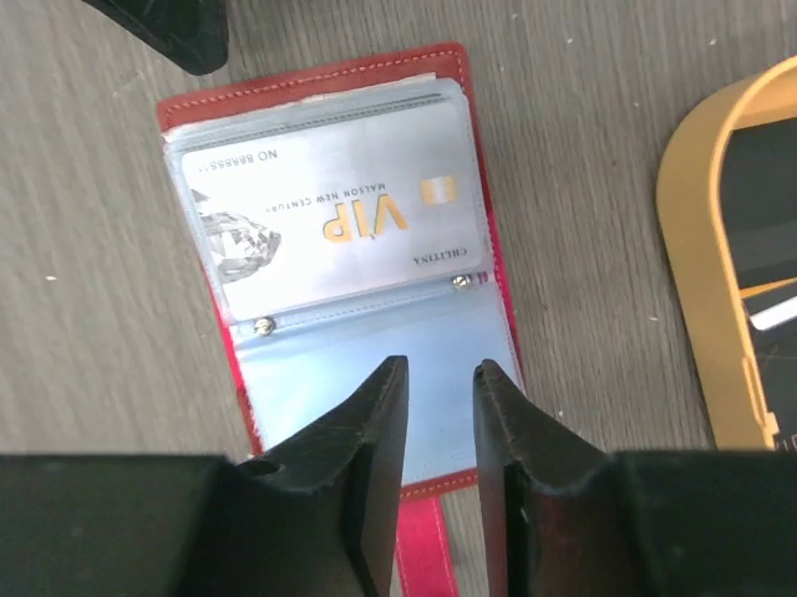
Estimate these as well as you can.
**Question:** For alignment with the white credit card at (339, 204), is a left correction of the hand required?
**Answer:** yes

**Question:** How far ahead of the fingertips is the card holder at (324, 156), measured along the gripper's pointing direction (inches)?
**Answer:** 2.4 in

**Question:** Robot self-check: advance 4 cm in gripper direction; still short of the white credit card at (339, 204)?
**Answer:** yes

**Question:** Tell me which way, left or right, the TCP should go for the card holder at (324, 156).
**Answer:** left

